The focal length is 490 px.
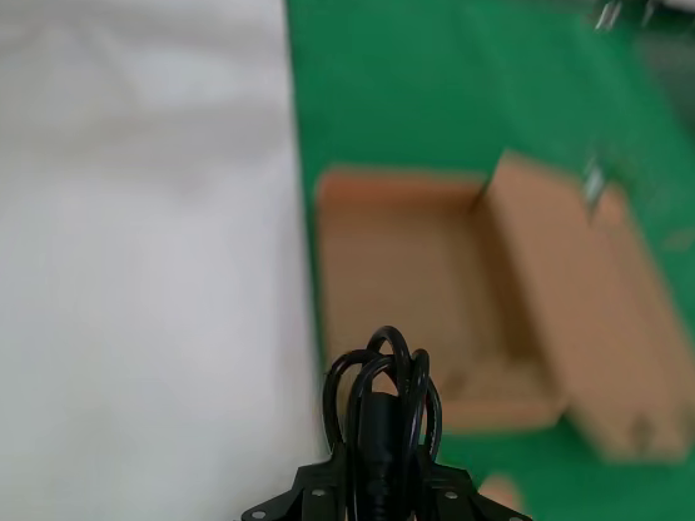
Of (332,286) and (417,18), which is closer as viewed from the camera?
(332,286)

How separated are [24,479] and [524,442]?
38.5 centimetres

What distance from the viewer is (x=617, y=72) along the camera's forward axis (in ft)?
2.587

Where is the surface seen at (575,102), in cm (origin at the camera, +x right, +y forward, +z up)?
(33.5, 72.0, 23.3)

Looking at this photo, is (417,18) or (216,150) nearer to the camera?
(216,150)

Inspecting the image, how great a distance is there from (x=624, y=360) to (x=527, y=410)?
15.6cm

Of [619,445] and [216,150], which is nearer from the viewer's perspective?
[619,445]

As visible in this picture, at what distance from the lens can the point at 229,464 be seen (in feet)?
1.170

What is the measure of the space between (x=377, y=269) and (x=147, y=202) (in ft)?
0.749

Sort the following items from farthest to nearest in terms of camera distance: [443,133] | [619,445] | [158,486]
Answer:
[443,133] → [619,445] → [158,486]

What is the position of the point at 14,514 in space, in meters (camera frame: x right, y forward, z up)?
(-0.215, 0.311, -0.164)

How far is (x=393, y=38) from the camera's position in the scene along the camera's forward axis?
0.708 m

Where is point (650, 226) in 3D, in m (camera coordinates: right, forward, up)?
(0.382, 0.610, 0.043)

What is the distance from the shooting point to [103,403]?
14.13 inches

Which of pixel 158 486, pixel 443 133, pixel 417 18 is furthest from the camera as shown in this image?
pixel 417 18

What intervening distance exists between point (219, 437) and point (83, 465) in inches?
3.64

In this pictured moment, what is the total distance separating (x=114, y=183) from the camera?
46.7cm

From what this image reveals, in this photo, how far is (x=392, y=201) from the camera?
1.688ft

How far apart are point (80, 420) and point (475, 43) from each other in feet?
2.327

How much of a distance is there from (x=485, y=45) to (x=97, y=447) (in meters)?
0.724

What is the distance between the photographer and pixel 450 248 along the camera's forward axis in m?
0.523

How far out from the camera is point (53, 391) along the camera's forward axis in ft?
1.168

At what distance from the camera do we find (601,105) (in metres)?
0.728
